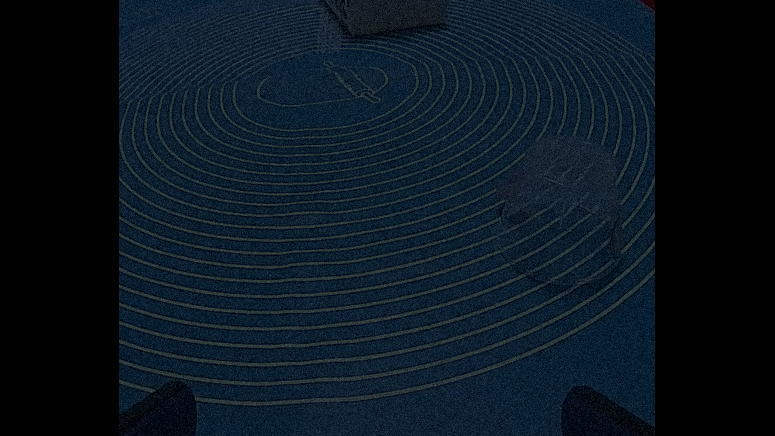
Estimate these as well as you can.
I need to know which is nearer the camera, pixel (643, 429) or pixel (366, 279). pixel (643, 429)
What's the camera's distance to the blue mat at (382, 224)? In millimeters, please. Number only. 302
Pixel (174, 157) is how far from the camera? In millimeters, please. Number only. 364
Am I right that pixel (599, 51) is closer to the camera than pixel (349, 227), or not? no
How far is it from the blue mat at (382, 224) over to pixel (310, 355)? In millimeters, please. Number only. 88
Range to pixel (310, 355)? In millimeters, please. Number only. 239
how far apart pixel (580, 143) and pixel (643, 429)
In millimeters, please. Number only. 184
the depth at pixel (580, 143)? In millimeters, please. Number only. 264
